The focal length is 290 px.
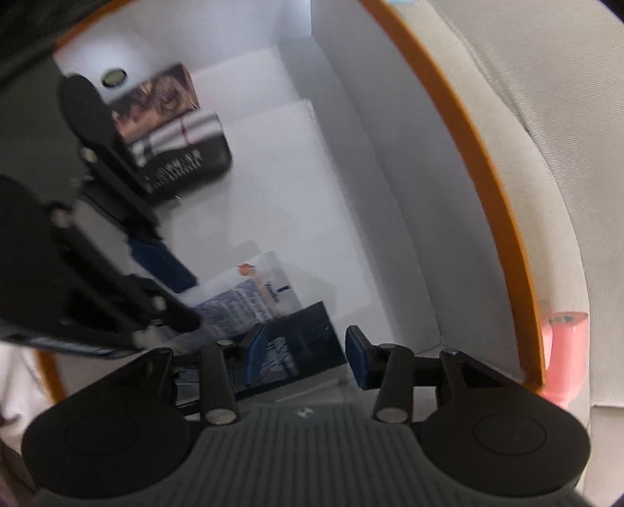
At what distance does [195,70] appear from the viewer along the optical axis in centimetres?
21.5

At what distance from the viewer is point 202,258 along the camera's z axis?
20.4 cm

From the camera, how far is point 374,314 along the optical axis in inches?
8.12

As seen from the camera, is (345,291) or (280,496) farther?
(345,291)

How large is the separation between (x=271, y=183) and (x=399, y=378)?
17.7 centimetres

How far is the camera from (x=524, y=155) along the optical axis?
0.258 meters

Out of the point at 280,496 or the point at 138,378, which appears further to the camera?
the point at 138,378

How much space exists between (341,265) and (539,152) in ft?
0.982

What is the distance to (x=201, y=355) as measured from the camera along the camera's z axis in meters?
0.086

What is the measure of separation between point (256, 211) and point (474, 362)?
0.582 ft

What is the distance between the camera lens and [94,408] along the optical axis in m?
0.049

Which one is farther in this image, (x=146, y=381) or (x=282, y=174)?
(x=282, y=174)

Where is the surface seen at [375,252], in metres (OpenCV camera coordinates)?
(0.044, -0.011, 0.212)

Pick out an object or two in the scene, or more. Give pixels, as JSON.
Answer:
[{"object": "dark can", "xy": [296, 343]}, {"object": "pink bottle", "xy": [565, 351]}]

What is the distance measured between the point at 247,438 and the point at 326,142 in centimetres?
21.8

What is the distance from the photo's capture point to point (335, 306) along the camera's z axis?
0.207 m

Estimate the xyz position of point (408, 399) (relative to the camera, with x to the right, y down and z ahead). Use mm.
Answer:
(23, 33, 65)

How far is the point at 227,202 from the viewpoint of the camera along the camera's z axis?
210 mm
